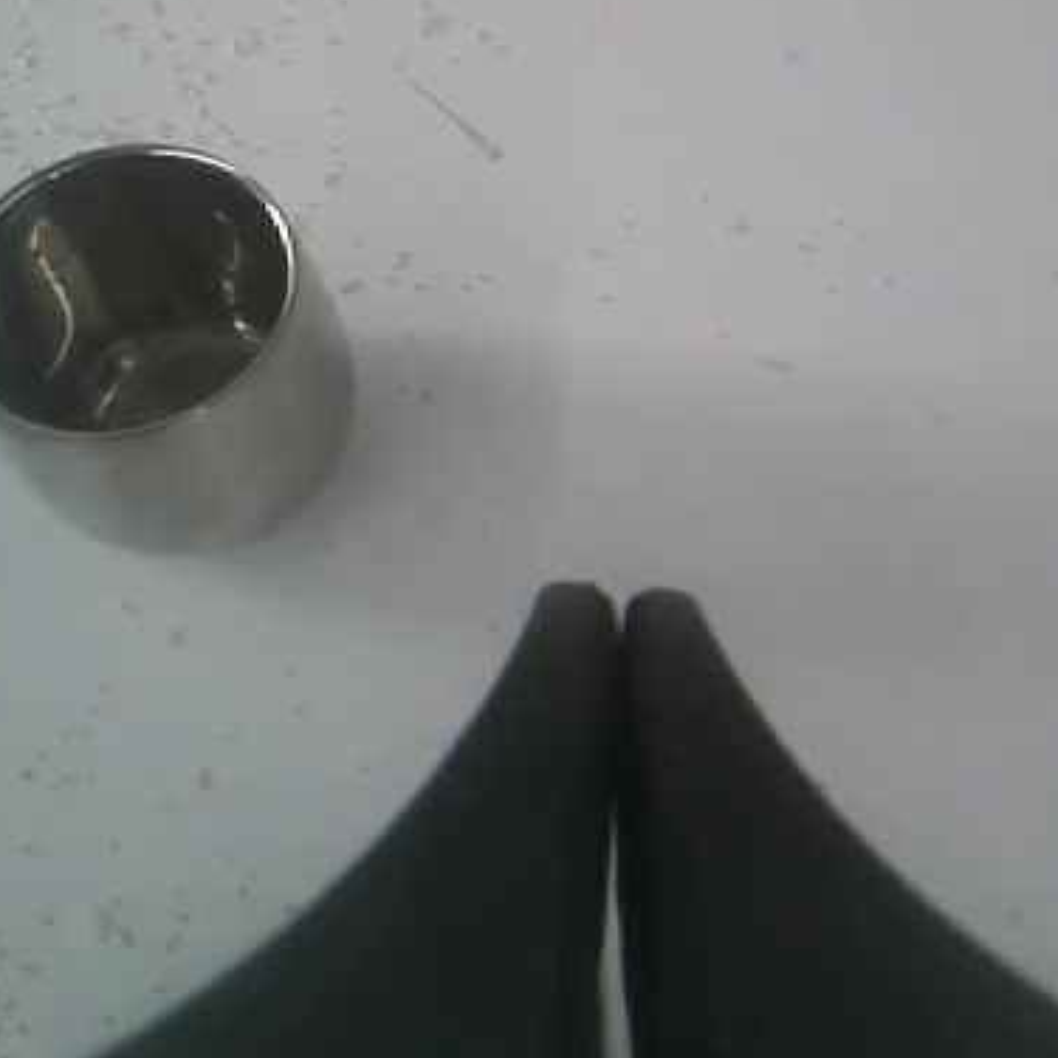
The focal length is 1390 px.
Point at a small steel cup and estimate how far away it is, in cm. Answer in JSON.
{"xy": [142, 320], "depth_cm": 35.9}
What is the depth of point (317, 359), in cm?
32.4
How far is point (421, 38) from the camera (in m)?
0.440
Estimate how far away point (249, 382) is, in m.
0.293
